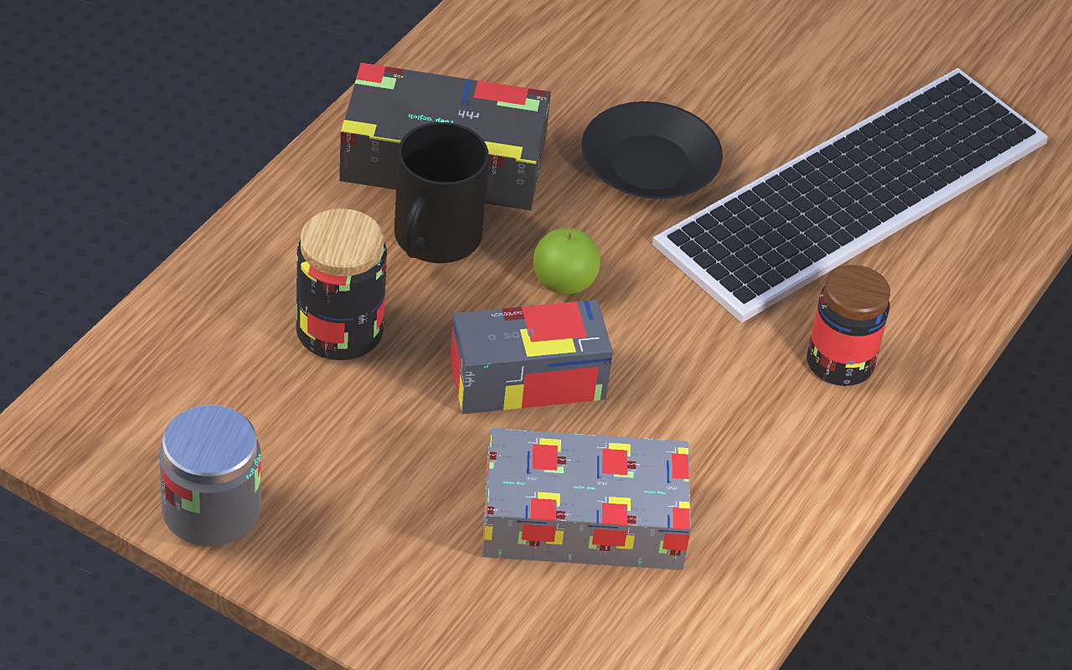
> Figure out whether the point at (191, 528) or the point at (952, 90) is nearer the camera.
1) the point at (952, 90)
2) the point at (191, 528)
2
> Which is nearer to us in this shot, the keyboard at (847, 193) or the jar at (210, 476)?
1) the keyboard
2) the jar
2
> Depth reading at the point at (651, 117)?
1) 8.7 feet
2) 12.5 feet
1
> Which would the camera see as farther away: the point at (149, 579) or the point at (745, 195)?
1) the point at (745, 195)
2) the point at (149, 579)
2
> Compute the norm of the vector from the jar at (210, 476) to the mug at (440, 192).
1) 0.4 feet
2) 1.3 feet
3) 0.7 feet
2
> depth from camera for the mug at (440, 192)
1) 4.5 feet
2) 8.0 feet
3) 2.5 feet
2
